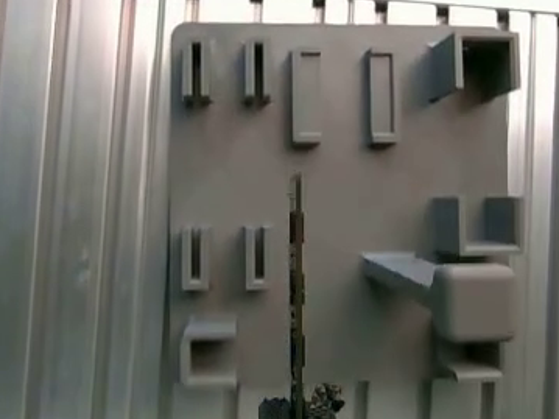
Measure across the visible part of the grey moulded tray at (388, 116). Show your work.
Real span ≈ 21.4 cm
Edges: (344, 27), (344, 380)
Span in the image = 380 - 27 = 353 px
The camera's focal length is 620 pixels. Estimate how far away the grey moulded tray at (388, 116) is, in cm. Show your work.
Depth = focal length × real span / span in the image = 620 × 21.4 / 353 = 37.6 cm
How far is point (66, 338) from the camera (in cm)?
36.8
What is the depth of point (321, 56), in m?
0.37
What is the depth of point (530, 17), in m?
0.39
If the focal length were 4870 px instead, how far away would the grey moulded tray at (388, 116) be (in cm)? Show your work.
Depth = focal length × real span / span in the image = 4870 × 21.4 / 353 = 295.2 cm
